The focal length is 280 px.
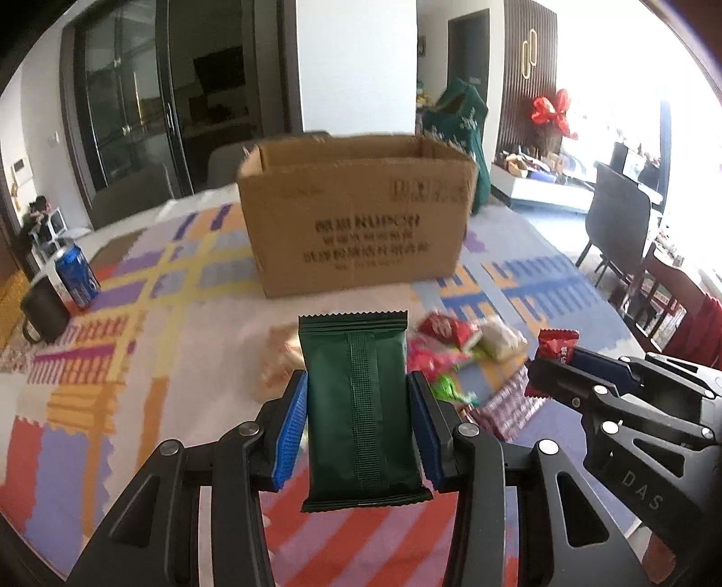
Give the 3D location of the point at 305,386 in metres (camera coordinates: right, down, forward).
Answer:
(-0.022, 0.033, 0.110)

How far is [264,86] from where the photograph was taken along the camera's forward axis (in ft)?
3.581

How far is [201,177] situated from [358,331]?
365.1cm

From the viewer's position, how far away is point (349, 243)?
26.8cm

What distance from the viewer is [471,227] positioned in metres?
0.426

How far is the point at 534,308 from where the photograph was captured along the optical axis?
0.289 metres

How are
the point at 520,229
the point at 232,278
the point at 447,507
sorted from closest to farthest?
1. the point at 447,507
2. the point at 232,278
3. the point at 520,229

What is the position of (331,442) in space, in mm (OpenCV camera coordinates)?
(-10, 54, 101)

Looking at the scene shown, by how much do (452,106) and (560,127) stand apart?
7.816 feet

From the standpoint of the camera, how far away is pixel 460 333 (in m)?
0.236

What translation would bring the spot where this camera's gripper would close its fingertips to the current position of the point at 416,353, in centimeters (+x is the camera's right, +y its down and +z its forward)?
(4.6, 0.1, 7.9)

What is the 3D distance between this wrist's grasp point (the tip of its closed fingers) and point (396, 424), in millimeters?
33

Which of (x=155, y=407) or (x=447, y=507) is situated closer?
(x=447, y=507)

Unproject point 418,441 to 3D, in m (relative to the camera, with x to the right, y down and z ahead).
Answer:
(0.022, 0.049, 0.092)

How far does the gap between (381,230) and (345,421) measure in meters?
0.200

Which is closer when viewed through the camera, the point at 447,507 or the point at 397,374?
the point at 397,374

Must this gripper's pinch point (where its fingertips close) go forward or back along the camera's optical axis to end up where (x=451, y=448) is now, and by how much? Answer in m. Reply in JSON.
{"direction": "back", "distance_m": 0.057}

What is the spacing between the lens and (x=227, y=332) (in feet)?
0.895

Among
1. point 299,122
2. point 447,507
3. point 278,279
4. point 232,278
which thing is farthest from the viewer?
point 299,122

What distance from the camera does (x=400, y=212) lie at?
0.252 m

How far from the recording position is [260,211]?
22.8cm

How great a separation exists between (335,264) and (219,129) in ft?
10.970

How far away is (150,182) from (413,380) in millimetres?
984

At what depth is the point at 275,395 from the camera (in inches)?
8.30

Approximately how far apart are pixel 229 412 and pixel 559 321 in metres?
0.369

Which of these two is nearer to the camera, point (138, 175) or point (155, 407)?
point (155, 407)

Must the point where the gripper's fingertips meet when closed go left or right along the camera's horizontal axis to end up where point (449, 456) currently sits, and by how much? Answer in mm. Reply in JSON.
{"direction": "right", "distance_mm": 27}
